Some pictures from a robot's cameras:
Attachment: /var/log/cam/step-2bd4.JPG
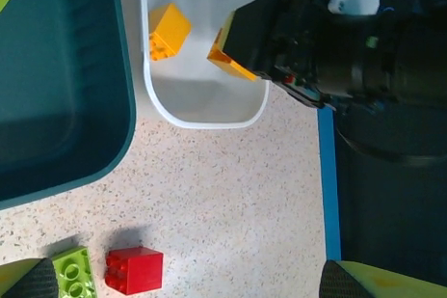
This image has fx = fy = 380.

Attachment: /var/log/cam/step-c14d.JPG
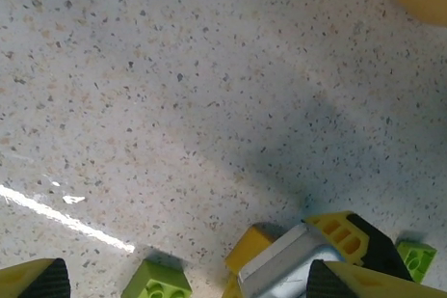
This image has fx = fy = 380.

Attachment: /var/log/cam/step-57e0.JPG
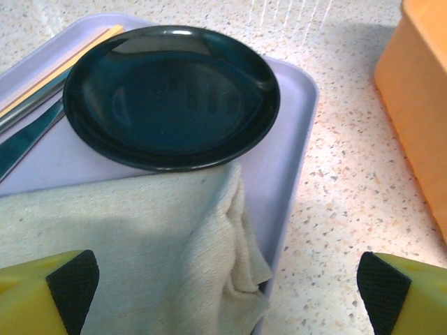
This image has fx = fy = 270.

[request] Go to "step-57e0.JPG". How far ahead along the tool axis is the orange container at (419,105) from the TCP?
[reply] 11.9 cm
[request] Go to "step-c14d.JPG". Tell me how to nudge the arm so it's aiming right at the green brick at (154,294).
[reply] Left by 2.0 cm, down by 11.1 cm
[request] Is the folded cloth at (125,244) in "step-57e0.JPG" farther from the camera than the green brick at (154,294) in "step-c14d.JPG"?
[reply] No
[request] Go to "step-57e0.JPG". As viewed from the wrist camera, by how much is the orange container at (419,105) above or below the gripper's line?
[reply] Up by 2.7 cm
